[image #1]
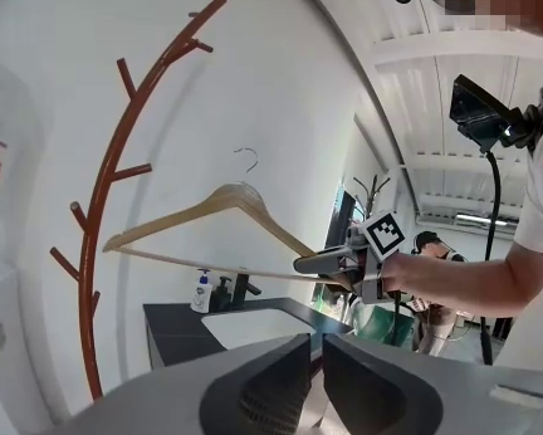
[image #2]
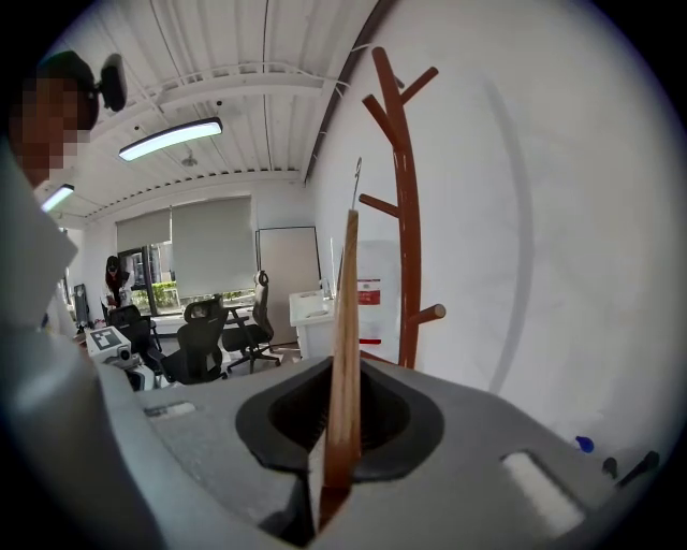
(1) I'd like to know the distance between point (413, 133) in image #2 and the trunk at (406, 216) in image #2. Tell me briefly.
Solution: It comes to 0.56 metres.
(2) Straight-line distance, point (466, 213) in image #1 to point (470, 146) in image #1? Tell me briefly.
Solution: Close to 2.50 metres.
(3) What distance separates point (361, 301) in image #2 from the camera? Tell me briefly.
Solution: Close to 0.62 metres.
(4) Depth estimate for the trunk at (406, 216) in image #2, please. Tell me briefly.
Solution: Its depth is about 0.23 metres.
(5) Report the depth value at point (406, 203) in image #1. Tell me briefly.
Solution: The camera is 3.37 metres from point (406, 203) in image #1.
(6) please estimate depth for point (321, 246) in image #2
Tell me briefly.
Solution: It's 2.39 metres away.
